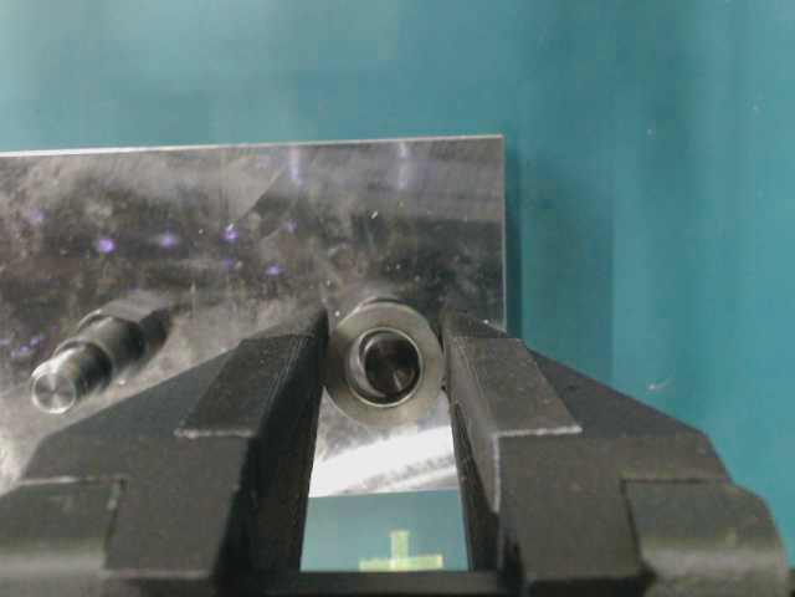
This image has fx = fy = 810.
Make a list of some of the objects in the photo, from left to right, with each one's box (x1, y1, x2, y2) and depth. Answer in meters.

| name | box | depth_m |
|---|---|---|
| shiny metal plate | [0, 137, 504, 495] | 0.214 |
| metal bolt | [31, 294, 169, 414] | 0.190 |

